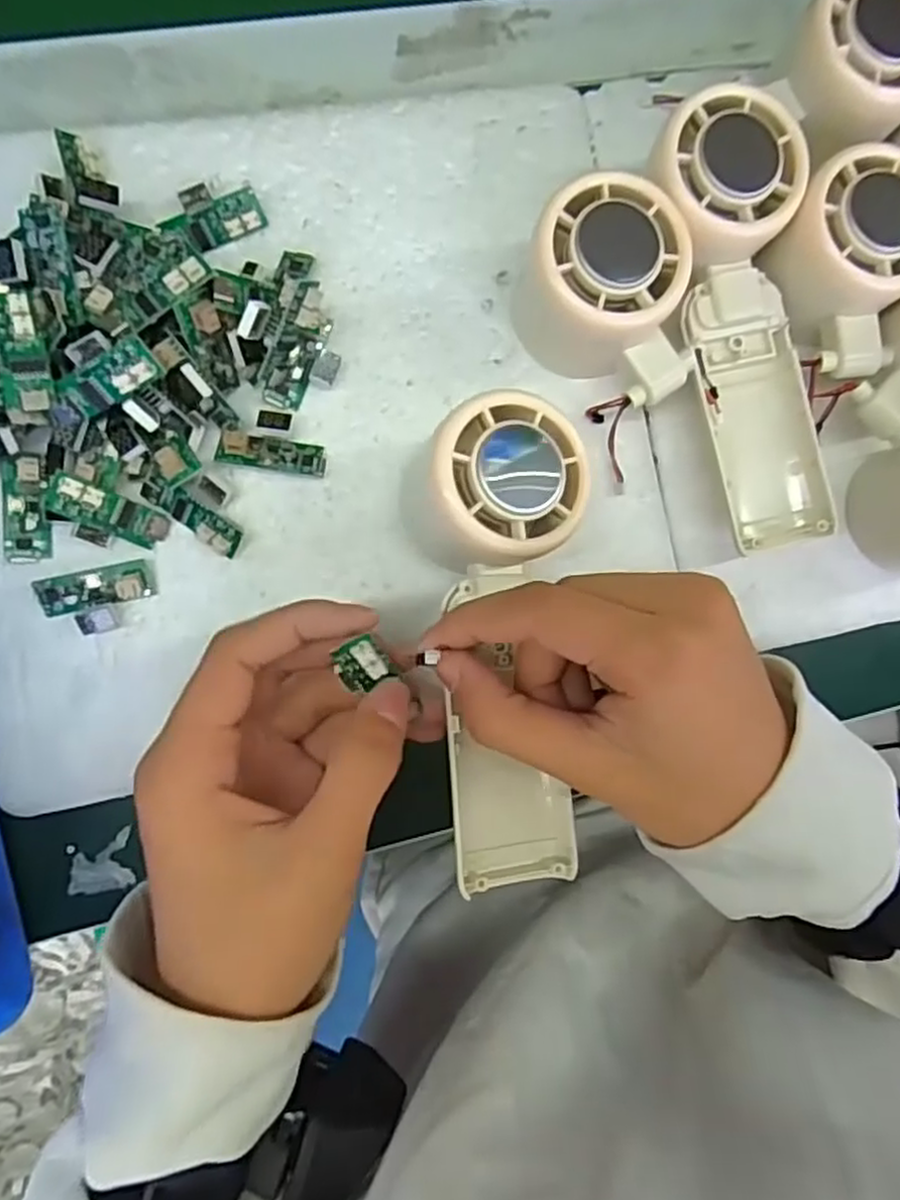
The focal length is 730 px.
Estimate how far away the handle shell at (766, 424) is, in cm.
29.8
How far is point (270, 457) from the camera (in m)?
0.275
